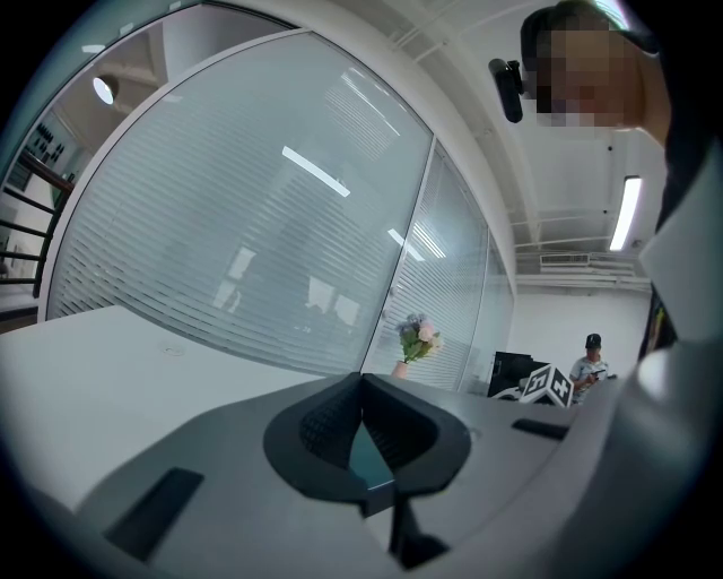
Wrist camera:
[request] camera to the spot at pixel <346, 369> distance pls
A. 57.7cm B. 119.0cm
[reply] A
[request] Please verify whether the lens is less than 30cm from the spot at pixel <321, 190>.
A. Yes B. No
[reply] B
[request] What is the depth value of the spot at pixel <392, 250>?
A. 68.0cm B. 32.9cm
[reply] A
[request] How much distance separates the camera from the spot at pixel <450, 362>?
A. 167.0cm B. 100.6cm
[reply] B
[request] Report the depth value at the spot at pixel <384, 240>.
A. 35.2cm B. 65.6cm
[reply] B
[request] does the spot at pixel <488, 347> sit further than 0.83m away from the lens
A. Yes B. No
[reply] A
